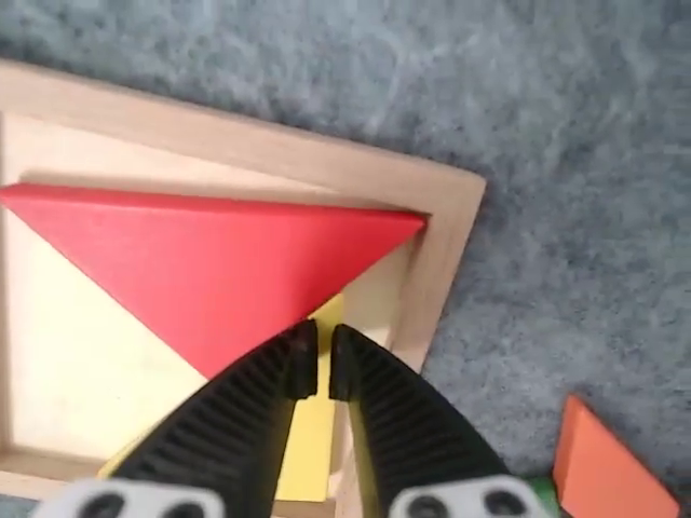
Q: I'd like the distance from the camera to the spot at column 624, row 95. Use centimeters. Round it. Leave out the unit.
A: 11
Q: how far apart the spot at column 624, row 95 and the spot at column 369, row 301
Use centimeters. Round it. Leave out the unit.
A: 7
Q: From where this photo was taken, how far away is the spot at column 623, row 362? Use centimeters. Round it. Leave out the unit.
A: 13
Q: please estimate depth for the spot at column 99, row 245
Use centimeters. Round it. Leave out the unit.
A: 12
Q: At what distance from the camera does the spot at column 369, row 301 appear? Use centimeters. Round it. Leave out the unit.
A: 13
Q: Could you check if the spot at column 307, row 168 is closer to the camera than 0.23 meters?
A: Yes.
